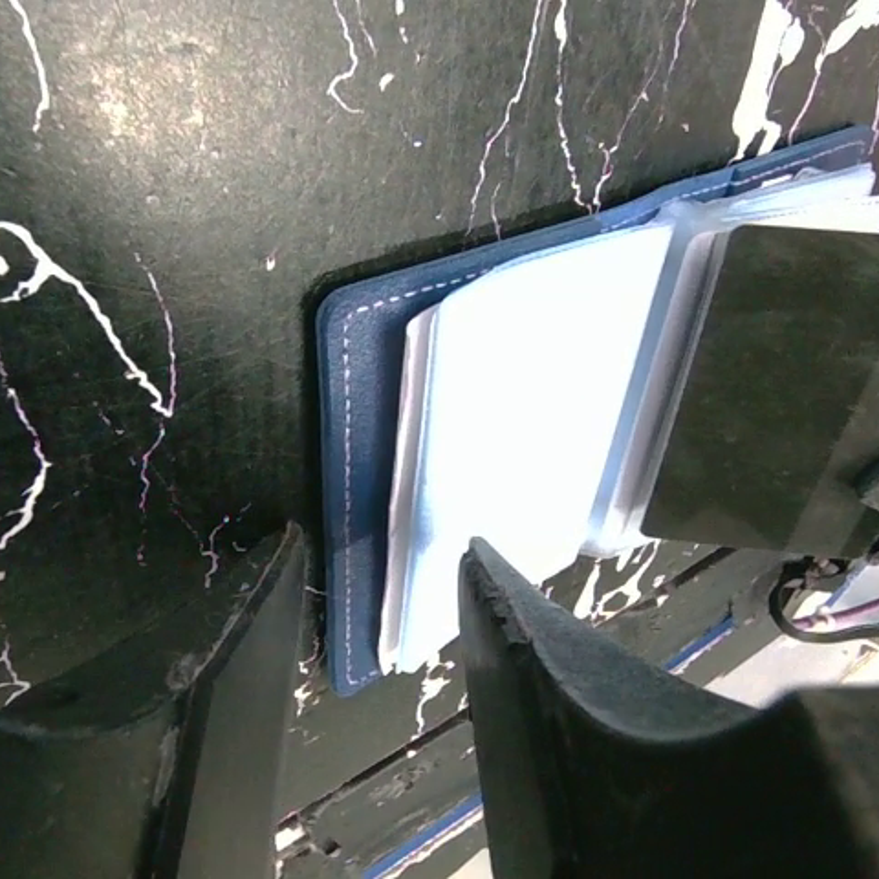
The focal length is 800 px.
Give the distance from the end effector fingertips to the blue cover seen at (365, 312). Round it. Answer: 5cm
